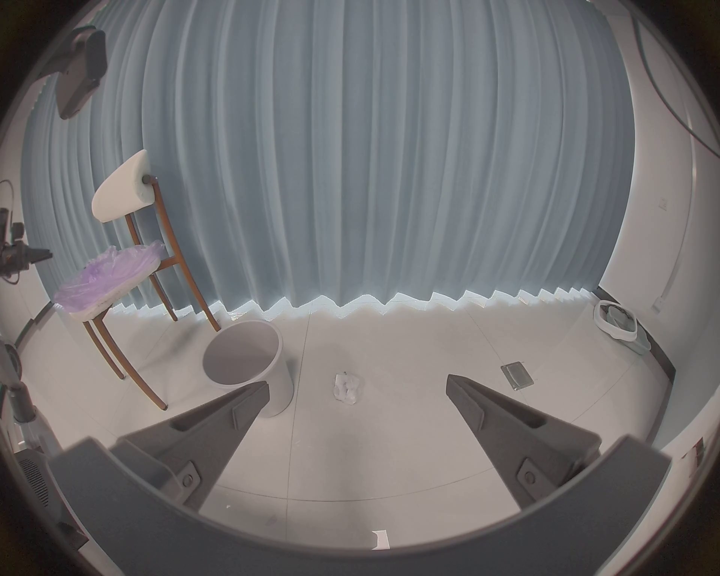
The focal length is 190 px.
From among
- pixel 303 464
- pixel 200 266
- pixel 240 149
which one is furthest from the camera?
pixel 200 266

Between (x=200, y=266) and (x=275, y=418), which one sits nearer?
(x=275, y=418)

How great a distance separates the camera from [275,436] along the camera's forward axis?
437mm

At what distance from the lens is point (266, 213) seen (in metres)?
0.697

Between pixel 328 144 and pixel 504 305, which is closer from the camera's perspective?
pixel 328 144

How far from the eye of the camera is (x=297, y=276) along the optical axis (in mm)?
820

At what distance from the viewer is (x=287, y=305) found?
932 millimetres

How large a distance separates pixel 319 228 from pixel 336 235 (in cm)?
9.2

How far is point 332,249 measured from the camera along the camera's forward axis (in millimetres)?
774

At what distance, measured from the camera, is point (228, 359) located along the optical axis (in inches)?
18.79

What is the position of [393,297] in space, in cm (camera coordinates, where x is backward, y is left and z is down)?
(-95.6, -17.4, 4.5)

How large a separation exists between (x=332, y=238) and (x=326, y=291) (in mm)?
280

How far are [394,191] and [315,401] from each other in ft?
2.460

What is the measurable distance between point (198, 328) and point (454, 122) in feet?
4.551

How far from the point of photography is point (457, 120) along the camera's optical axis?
0.488 metres

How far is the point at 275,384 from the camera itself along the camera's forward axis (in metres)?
0.426

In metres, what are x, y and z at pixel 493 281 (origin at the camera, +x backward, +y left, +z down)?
(-0.870, -0.693, -0.038)

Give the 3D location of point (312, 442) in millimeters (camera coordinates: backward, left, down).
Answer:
(-432, 124, 415)

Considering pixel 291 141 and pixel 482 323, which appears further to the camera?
pixel 482 323

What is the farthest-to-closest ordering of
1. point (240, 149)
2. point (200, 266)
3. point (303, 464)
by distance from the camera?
point (200, 266) → point (240, 149) → point (303, 464)

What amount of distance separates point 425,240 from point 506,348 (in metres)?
0.562

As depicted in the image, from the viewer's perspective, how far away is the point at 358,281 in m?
0.887

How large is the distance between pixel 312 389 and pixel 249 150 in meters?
0.846
